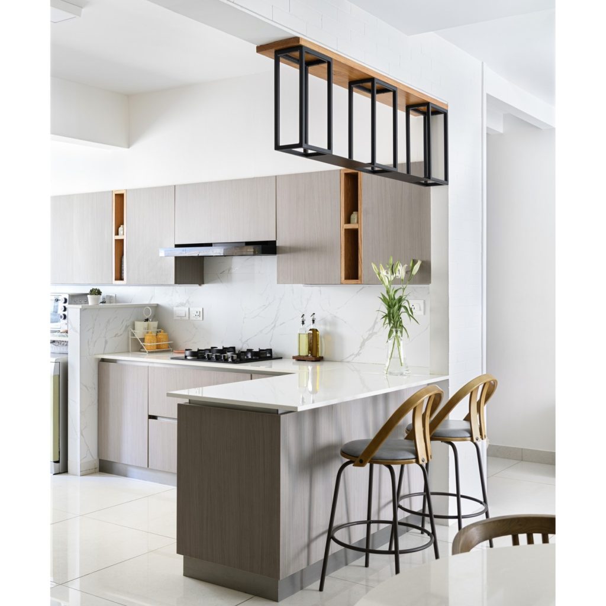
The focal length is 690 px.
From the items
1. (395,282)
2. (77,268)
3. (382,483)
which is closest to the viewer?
(382,483)

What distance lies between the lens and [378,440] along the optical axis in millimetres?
2934

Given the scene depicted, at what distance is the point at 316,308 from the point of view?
496 cm

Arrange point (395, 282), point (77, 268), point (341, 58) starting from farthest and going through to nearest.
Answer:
point (77, 268)
point (395, 282)
point (341, 58)

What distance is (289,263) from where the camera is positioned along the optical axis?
186 inches

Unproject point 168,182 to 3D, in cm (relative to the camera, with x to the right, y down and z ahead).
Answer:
(-106, -96, 546)

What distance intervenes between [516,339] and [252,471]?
3.32 m

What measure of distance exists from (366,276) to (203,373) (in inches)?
52.1

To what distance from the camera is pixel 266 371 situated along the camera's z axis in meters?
4.46

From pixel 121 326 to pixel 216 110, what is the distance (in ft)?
6.10

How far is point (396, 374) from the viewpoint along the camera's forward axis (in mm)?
4094

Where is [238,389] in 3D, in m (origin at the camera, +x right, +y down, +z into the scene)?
(-0.31, 0.42, 3.31)

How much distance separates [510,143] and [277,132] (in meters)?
3.64

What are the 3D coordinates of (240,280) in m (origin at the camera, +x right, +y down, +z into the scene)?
(-0.48, -0.17, 5.33)

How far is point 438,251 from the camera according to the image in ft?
13.5

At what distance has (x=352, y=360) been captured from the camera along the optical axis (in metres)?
4.81

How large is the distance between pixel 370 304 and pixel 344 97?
55.5 inches

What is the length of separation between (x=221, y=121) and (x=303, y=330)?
5.59 feet

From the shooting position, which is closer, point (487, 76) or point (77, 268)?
point (487, 76)

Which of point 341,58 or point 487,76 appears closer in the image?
point 341,58

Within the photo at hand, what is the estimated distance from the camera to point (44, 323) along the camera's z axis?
343 mm

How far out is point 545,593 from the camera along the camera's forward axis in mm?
1437

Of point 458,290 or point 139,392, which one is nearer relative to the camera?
point 458,290
